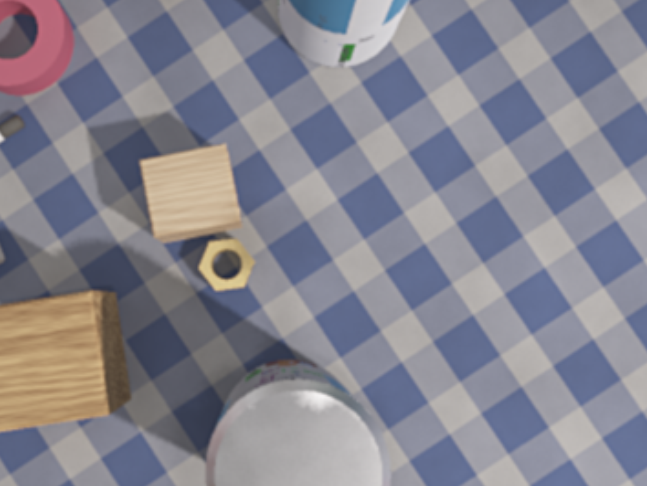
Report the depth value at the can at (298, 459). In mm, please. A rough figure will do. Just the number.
286
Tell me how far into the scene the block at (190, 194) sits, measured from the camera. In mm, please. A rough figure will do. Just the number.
364
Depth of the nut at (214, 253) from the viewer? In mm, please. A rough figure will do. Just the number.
386
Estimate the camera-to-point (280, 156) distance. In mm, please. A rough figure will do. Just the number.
407
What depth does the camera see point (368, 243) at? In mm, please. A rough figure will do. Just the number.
406
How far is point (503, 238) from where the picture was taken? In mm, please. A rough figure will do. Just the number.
412
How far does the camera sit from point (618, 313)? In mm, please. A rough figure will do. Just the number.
414
